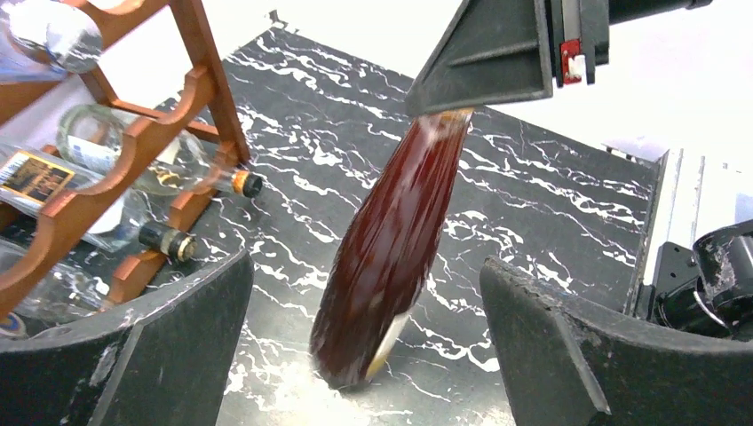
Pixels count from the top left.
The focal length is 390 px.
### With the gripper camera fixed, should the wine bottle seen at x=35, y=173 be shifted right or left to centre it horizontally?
Right.

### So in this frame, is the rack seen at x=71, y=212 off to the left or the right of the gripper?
Left.

